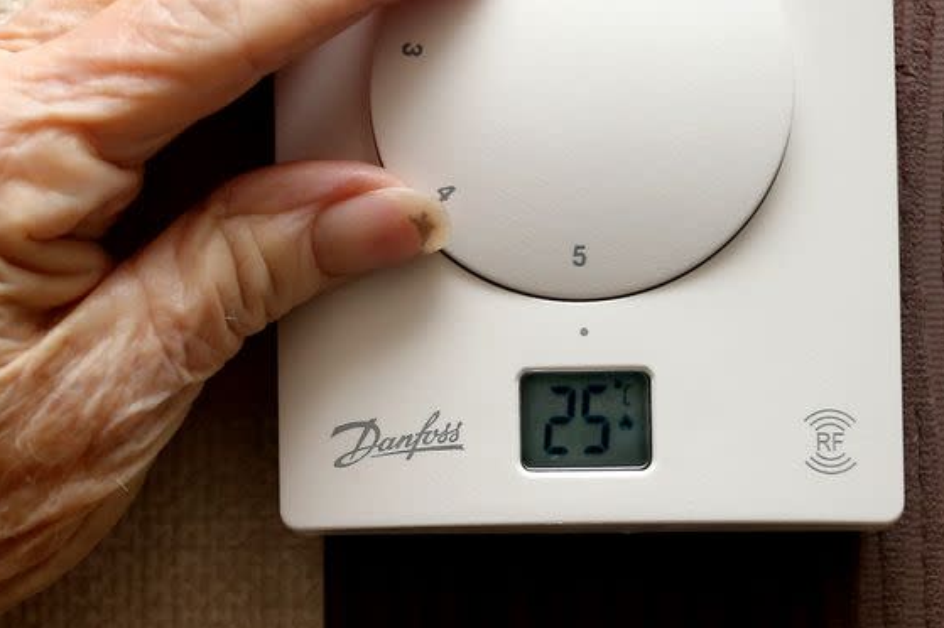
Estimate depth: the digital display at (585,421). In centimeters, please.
29.3 cm

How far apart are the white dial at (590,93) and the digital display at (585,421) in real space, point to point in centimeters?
4.4 cm

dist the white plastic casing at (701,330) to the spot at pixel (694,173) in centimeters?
2.1 cm

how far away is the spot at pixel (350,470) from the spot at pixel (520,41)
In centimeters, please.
6.2 cm

